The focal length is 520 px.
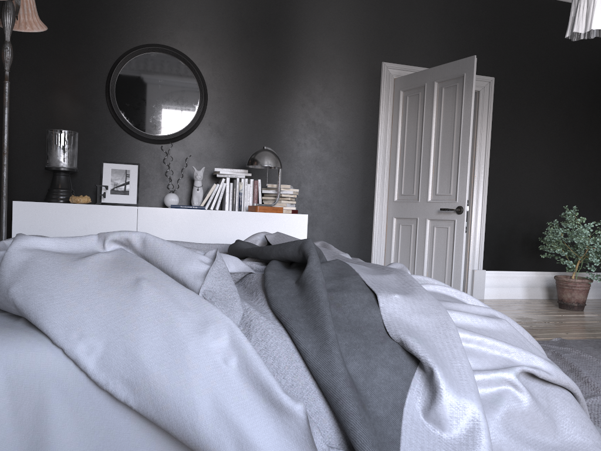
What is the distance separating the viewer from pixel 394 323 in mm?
1407

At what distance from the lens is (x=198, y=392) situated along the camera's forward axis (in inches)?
46.9

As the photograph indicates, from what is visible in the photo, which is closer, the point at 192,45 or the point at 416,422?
the point at 416,422

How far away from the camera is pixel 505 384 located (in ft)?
4.40

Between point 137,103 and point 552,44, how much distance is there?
15.6 feet

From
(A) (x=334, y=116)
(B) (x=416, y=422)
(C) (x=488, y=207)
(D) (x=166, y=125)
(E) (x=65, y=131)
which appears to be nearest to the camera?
(B) (x=416, y=422)

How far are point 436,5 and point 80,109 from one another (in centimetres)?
386

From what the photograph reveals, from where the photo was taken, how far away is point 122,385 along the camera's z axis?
3.97 ft

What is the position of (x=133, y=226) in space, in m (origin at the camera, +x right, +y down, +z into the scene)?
(-1.38, -0.08, 4.29)

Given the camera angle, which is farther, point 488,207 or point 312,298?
point 488,207

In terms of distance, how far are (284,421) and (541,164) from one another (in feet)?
19.4

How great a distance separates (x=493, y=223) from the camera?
603 centimetres

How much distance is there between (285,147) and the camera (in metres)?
5.29

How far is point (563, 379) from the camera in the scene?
1478 mm

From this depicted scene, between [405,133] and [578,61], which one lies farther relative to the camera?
[578,61]

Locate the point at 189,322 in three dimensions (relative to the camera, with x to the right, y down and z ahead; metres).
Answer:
(-0.28, 0.22, 1.30)

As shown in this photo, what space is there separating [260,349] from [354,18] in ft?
16.0

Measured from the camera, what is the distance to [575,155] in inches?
248

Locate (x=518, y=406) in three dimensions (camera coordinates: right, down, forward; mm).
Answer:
(552, 430, 1317)

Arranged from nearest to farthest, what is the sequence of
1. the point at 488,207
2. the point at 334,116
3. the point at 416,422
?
the point at 416,422
the point at 334,116
the point at 488,207

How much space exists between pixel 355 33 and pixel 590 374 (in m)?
3.91

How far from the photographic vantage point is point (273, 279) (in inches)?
61.2

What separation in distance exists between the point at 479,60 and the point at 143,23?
362 centimetres
